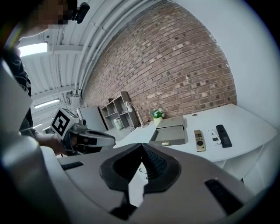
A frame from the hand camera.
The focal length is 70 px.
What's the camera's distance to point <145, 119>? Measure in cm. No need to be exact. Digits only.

104

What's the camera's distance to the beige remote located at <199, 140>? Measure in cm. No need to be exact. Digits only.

28

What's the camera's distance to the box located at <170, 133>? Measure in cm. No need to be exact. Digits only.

49

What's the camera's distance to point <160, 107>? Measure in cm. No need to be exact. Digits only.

85

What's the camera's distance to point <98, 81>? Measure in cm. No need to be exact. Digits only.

146

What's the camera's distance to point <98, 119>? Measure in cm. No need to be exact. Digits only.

172

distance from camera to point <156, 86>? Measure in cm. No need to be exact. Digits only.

79

